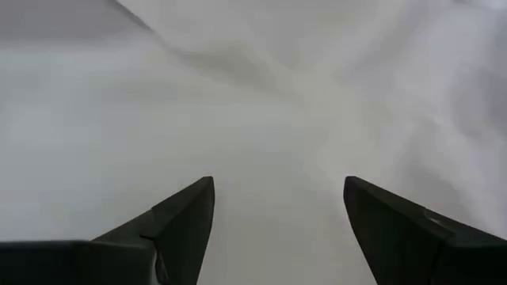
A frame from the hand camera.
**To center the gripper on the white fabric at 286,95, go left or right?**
right

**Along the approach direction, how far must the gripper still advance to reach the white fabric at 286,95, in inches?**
3.2 in

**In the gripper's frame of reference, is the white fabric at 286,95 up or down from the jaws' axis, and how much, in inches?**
up: 1.1 in

